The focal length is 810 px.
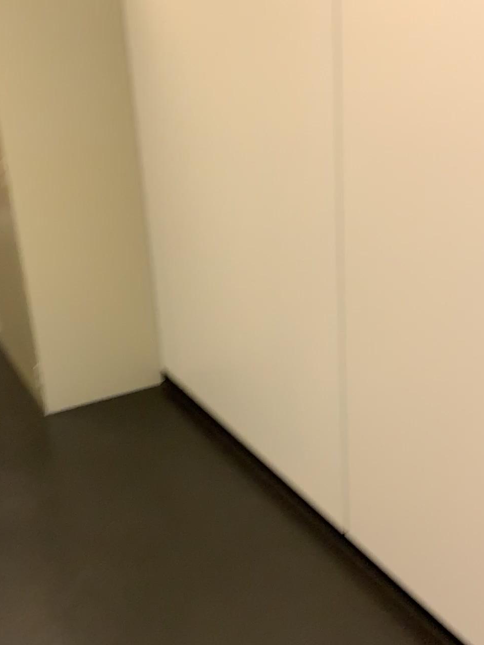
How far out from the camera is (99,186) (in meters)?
3.03

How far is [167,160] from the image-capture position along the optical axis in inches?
112

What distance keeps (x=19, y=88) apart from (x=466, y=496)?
2029 mm

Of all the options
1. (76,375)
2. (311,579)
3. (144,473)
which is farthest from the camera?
(76,375)

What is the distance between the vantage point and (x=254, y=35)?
2105 millimetres

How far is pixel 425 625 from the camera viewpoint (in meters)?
1.99

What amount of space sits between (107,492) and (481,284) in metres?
1.53

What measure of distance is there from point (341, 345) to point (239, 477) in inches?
32.0

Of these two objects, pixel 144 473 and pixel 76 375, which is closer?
pixel 144 473

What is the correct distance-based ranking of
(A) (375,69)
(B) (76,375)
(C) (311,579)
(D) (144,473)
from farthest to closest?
(B) (76,375) > (D) (144,473) > (C) (311,579) > (A) (375,69)

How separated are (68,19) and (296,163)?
1.23 m

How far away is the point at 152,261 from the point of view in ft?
10.4

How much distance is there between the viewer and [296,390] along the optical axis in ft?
7.76

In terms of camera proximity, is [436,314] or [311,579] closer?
[436,314]

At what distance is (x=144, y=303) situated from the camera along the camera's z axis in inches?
129

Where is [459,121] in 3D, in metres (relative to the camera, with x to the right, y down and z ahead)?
(0.41, -0.37, 1.50)

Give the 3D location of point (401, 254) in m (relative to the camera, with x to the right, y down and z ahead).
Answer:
(0.35, -0.15, 1.76)

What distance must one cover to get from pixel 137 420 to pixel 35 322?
543 millimetres

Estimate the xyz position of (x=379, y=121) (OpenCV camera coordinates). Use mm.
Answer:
(294, -429, 1722)

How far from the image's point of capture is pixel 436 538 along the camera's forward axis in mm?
1878

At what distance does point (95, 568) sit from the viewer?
7.43ft

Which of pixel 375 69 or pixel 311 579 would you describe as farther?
pixel 311 579

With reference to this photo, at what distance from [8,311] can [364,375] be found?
1.95 metres
